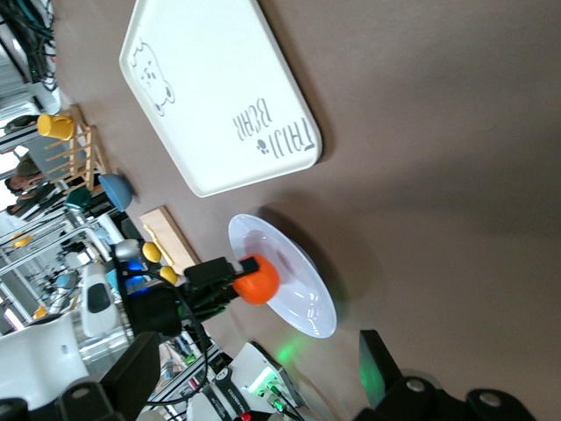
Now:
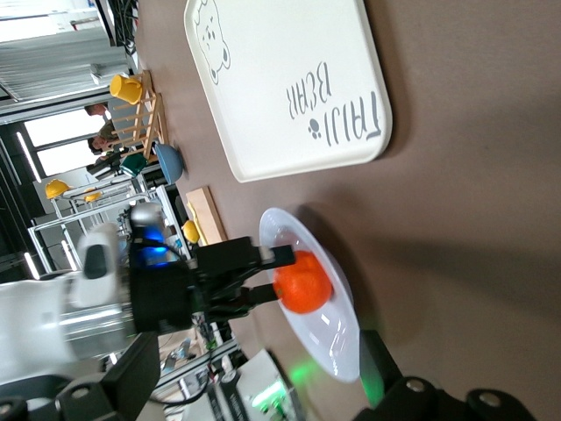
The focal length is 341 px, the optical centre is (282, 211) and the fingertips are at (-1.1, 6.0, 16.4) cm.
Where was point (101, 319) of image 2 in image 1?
[110, 342]
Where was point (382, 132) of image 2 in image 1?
[315, 144]
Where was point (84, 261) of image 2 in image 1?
[87, 300]
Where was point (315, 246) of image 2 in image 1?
[281, 237]
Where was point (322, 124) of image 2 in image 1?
[268, 142]
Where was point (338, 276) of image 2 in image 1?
[305, 256]
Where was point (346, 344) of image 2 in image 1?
[321, 309]
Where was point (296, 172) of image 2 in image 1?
[253, 182]
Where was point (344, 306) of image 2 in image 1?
[314, 278]
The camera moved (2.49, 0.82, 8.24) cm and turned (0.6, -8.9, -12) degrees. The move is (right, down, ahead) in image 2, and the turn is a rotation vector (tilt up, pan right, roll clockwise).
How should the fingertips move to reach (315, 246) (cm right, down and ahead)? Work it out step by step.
Same point in image 1: (281, 237)
Lens distortion: small, but the shift is too small to rely on once the turn is undone
Estimated depth ≈ 33.5 cm
Right of the camera = (x - centre x) * depth / focal length = (315 - 282) * 33.5 / 341 = 3.2 cm
Down from the camera = (y - centre y) * depth / focal length = (246 - 211) * 33.5 / 341 = 3.4 cm
From the fingertips = (right, down, depth) - fingertips = (3.2, 3.4, 33.5) - (-1.1, 6.0, 16.4) = (4.3, -2.6, 17.1) cm
If I closed now, would that point be between the fingertips? no
